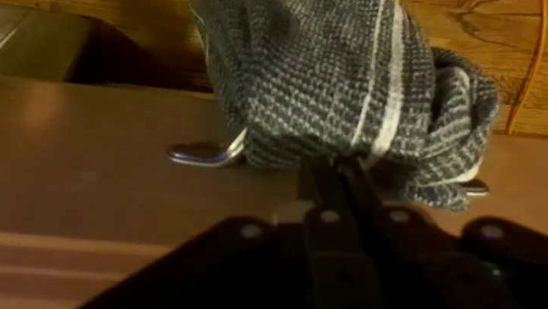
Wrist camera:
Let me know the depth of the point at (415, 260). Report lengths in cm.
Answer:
10.8
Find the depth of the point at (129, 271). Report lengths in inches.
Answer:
6.1
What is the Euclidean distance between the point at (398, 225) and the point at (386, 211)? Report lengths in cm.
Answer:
0.6
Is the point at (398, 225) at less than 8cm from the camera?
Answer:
nope
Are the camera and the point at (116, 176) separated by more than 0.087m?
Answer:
yep
